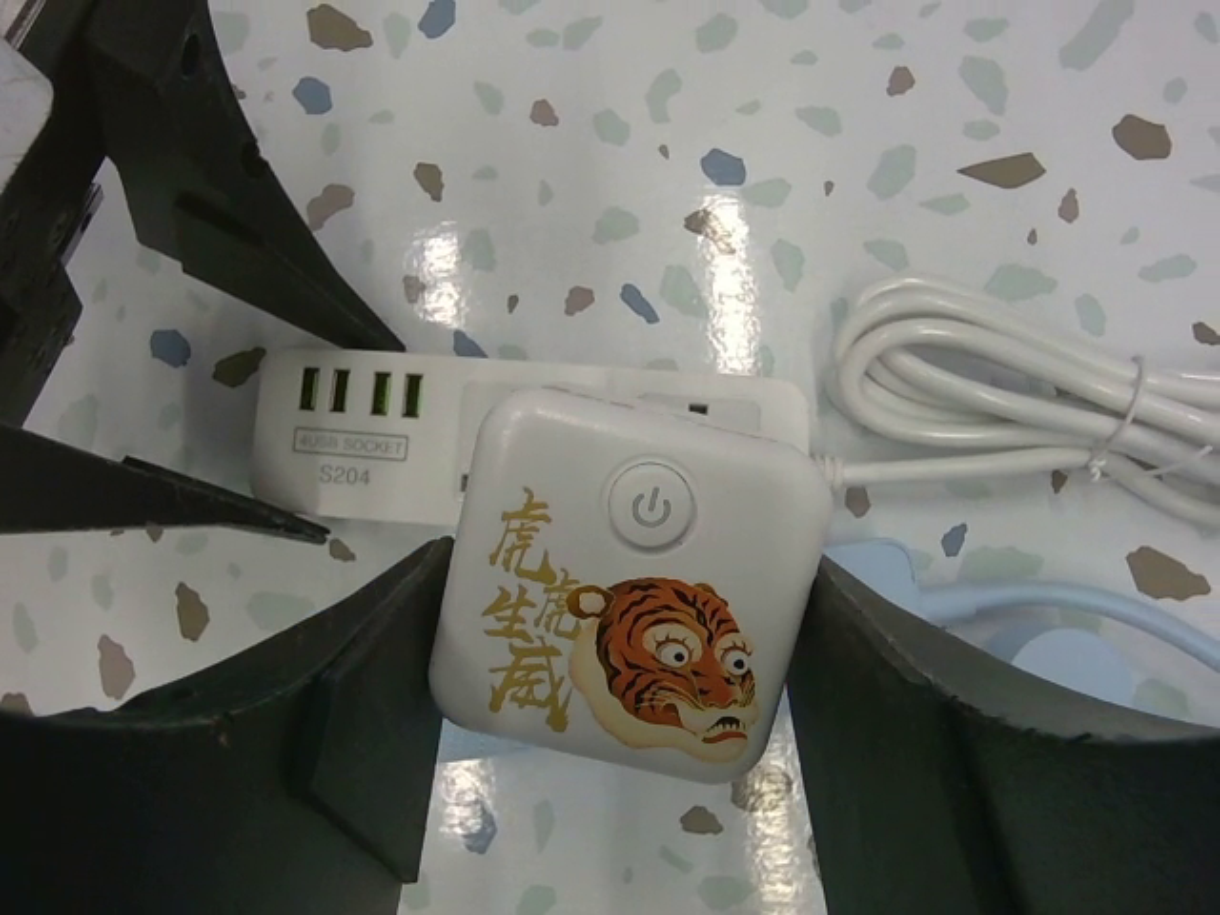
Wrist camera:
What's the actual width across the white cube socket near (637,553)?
0.055 m
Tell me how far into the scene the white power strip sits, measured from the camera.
0.213 m
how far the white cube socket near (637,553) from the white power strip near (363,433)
0.128 m
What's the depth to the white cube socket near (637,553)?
0.114 m
